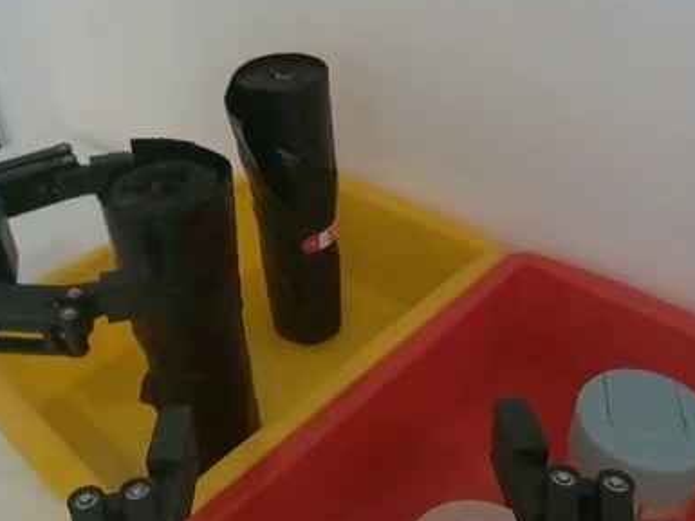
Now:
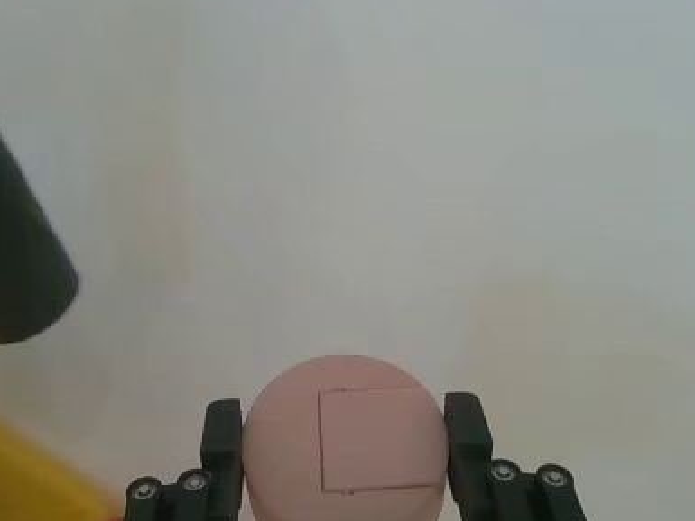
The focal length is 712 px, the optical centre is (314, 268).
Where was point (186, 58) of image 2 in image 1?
out of view
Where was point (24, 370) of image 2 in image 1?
[377, 101]
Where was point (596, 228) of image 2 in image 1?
out of view
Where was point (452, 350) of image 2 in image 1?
out of view
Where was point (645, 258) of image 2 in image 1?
out of view
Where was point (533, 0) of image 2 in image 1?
out of view
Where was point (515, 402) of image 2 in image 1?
out of view
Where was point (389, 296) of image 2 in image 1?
out of view
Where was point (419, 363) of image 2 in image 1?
out of view
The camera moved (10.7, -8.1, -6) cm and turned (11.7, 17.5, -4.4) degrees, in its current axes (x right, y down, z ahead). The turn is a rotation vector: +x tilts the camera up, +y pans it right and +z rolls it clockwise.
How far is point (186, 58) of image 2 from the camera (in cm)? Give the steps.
Same point in image 1: out of view, so can't triangulate
Depth ≈ 34.1 cm
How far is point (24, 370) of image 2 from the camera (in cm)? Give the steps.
Same point in image 1: (377, 101)
Lens distortion: small
With the camera's turn undone = (377, 101) rotated by (-11.7, -17.5, 4.4) degrees = (165, 246)
Disparity in x = 165 - 24 = 141 px
Pixels from centre = 165 - 314 = -149 px
Depth = (focal length * move right - pixels from centre * move ahead) / disparity = (712 * 10.7 - (-149) * (-6)) / 141 = (7618.4 - 894) / 141 = 6724.4 / 141 = 47.7 cm
